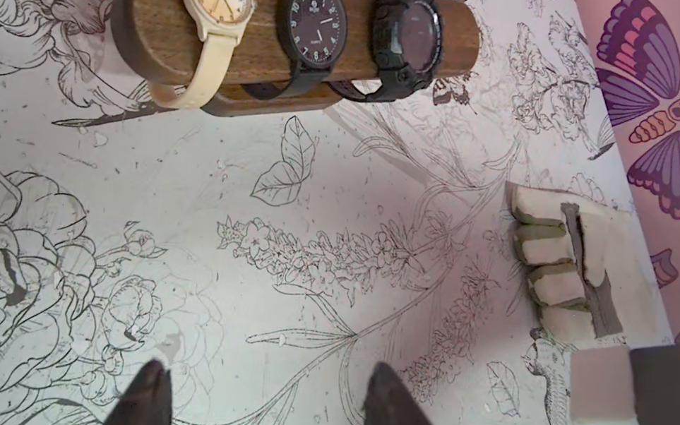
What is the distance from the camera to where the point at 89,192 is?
223 mm

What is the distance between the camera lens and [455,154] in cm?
44.4

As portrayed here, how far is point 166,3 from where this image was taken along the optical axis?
172 millimetres

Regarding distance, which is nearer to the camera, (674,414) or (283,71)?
(674,414)

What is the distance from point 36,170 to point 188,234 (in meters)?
0.08

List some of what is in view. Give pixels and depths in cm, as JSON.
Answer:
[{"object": "stand", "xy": [162, 21], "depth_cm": 17.2}, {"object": "pale glove", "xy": [561, 262], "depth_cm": 51.3}]

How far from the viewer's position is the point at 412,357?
0.36 metres

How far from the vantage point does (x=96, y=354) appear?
0.22 metres

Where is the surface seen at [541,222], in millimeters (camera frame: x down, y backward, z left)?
(3, -504, -190)

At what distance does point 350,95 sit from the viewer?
29.1 cm

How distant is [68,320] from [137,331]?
0.107 feet

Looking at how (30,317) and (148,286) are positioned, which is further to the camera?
(148,286)

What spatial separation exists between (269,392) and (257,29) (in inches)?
7.31

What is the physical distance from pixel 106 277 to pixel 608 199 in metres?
0.61

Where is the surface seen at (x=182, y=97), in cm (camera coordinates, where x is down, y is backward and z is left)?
(-4.6, -19.4, 6.9)

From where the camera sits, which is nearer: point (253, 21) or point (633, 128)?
point (253, 21)

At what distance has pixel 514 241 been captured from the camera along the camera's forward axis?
1.582ft

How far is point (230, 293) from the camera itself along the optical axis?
0.27 m
